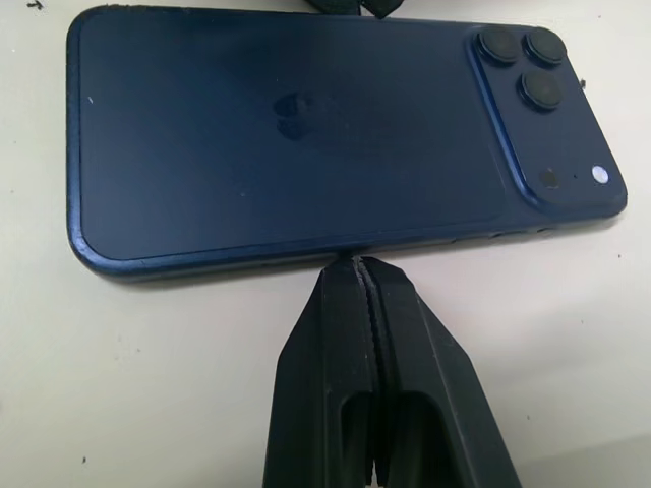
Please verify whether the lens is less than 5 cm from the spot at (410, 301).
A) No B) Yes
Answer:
A)
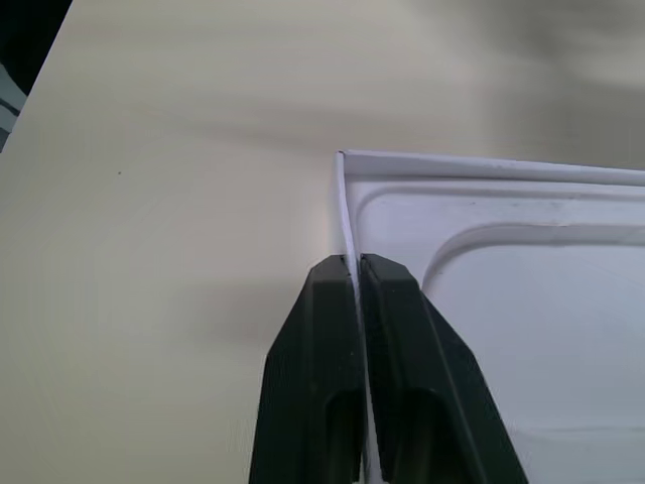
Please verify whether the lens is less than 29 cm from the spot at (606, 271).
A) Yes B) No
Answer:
A)
